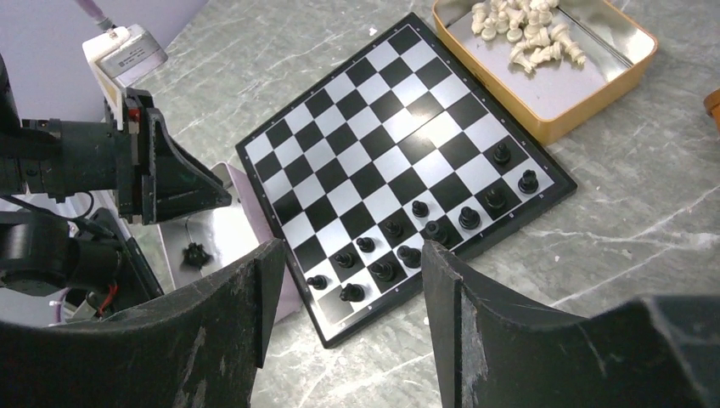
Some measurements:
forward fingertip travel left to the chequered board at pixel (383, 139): 9.2 in
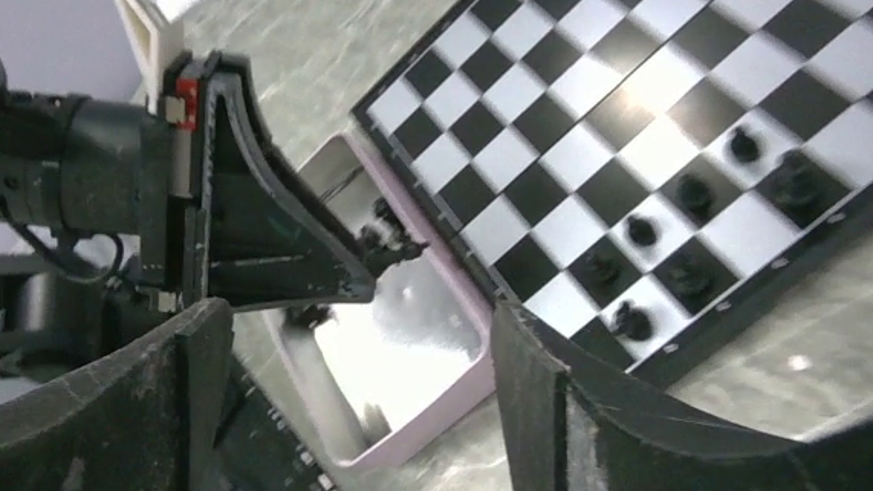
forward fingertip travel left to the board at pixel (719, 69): 8.3 in
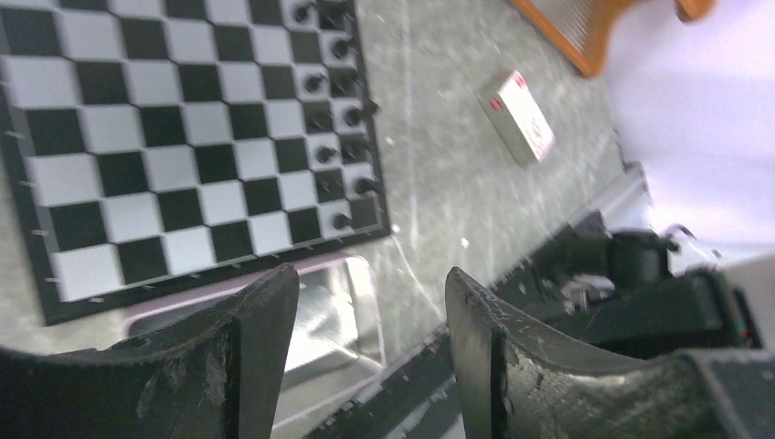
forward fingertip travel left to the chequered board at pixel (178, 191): 4.8 in
